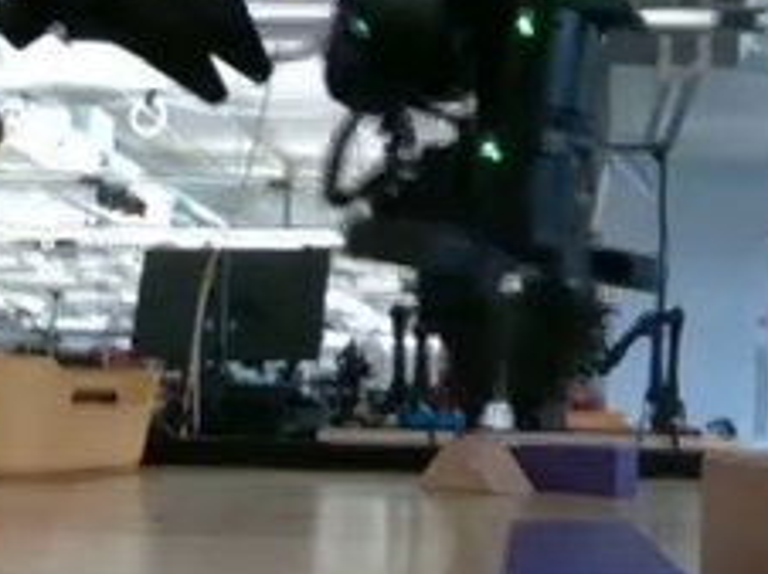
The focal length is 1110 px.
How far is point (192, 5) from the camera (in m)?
0.50
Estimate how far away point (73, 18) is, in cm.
53.8
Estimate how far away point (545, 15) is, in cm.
50.9
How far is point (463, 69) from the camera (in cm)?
54.1
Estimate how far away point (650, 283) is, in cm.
58.0
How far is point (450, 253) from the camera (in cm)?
46.1
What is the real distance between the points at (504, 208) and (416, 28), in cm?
9.9
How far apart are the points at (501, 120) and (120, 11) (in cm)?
19.6
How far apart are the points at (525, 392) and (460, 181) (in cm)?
11.1
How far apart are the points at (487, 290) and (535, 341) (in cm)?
7.4
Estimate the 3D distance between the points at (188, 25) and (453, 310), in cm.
17.6
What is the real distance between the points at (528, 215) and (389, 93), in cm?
10.1
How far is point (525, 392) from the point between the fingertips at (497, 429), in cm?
2.7
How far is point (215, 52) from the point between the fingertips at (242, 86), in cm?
3.8
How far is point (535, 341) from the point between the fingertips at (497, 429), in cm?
5.0
